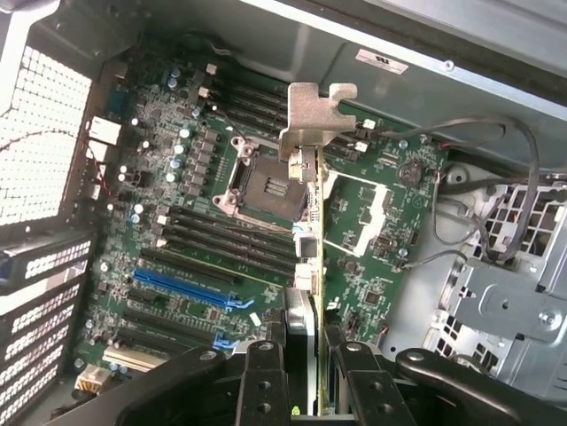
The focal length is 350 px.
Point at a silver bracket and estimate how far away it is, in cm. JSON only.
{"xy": [315, 122], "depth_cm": 12.1}
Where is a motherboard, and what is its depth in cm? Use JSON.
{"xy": [198, 253], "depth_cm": 32.4}
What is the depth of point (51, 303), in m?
0.28
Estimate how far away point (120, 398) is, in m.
0.08
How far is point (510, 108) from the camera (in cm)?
20.5
